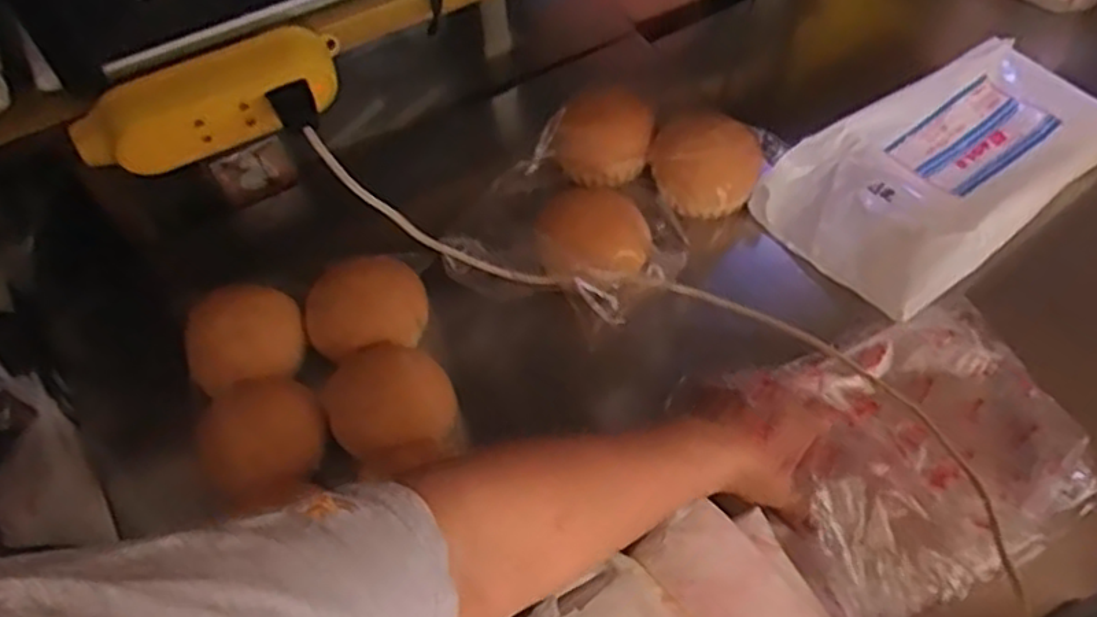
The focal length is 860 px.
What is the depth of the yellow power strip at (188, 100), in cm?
56.6
